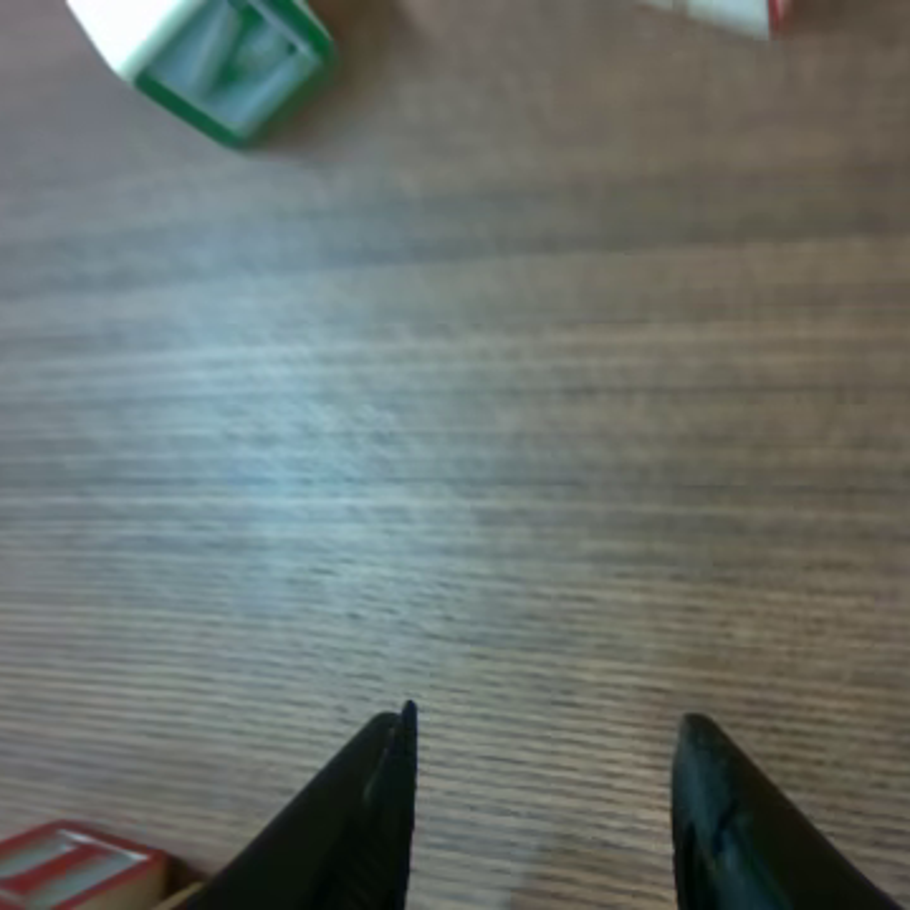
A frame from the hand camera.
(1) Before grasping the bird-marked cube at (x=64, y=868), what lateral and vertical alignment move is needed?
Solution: left by 86 millimeters; down by 57 millimeters
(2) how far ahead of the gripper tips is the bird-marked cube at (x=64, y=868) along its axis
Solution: around 29 millimeters
